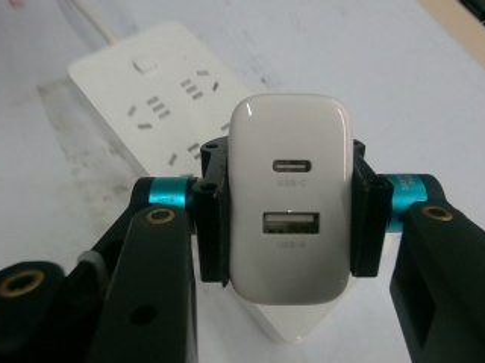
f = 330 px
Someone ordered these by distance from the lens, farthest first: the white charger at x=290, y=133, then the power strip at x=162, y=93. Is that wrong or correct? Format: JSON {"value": "wrong"}
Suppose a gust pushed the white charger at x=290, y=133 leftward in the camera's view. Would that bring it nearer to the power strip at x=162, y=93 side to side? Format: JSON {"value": "yes"}
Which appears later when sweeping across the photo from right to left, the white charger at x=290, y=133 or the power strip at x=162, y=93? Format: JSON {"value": "the power strip"}
